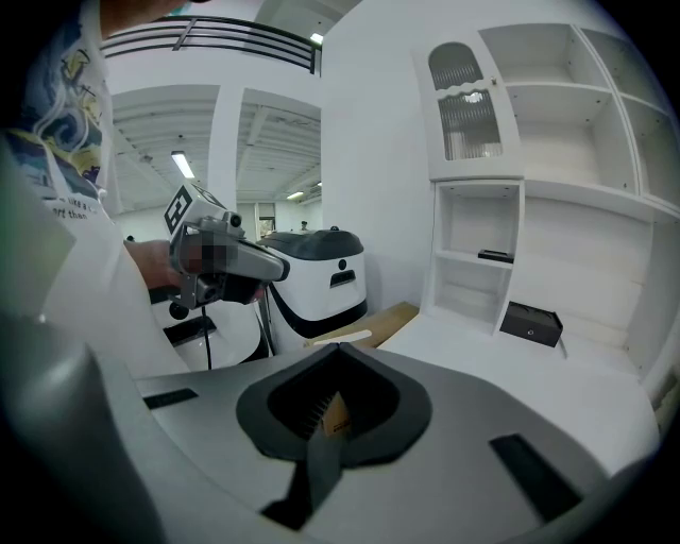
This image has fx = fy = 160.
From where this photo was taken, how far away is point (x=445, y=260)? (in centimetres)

The depth is 61.6 cm.

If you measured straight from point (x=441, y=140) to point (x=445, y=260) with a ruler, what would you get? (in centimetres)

roughly 46.0 cm

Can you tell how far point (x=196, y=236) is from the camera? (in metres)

0.140 m.

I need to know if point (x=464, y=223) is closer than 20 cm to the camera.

No.

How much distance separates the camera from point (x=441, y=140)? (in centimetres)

Estimated at 39.0 cm.

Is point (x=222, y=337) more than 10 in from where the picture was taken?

Yes.

